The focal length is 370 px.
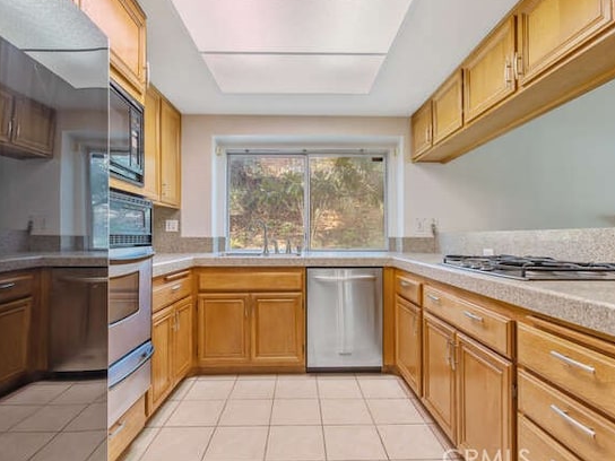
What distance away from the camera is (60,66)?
896 millimetres

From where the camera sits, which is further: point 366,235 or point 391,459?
point 366,235

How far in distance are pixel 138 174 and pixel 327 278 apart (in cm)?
148

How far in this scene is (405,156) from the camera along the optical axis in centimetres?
327

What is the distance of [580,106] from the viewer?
2.16 meters

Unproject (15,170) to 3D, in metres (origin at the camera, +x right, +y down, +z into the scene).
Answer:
(-0.59, -0.12, 0.74)

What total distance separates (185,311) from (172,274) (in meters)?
0.37

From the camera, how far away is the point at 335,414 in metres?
2.08

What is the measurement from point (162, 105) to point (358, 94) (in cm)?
148

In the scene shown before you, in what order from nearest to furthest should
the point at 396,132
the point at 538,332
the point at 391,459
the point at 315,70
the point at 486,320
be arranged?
1. the point at 538,332
2. the point at 486,320
3. the point at 391,459
4. the point at 315,70
5. the point at 396,132

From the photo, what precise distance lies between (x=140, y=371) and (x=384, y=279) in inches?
66.9

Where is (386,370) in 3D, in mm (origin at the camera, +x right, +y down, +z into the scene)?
(580, 1032, 2716)

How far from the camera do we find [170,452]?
173 cm

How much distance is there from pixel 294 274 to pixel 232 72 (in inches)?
56.4

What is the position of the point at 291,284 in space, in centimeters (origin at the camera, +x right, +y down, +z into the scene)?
(-12, 39, 270)

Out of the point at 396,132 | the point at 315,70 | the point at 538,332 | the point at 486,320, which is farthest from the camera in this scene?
the point at 396,132

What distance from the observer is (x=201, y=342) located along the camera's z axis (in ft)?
8.70

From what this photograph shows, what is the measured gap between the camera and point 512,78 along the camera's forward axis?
1735 millimetres

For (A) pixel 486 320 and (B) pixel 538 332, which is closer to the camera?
(B) pixel 538 332

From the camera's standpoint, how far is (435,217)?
3.24m

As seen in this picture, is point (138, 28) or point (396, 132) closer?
point (138, 28)

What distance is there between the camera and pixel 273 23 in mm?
1862

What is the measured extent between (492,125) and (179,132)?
2.43 meters
